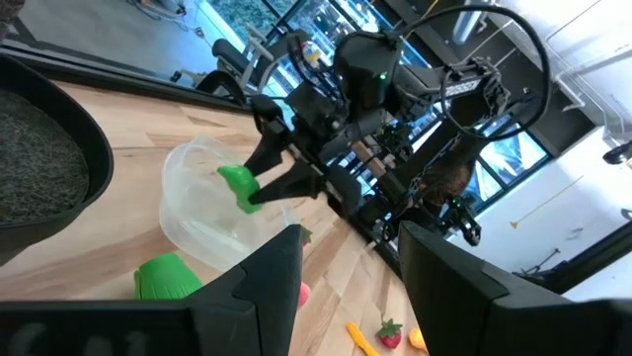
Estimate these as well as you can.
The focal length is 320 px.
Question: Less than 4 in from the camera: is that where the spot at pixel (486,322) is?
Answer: yes

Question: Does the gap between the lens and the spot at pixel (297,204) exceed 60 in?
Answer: no

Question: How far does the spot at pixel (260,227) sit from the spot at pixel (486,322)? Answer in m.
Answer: 0.400 m

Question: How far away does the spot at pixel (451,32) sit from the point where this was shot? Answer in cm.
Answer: 405.8 cm

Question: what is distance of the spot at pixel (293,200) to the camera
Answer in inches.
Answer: 23.8 in

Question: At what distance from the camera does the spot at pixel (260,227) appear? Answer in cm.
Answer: 44.0 cm

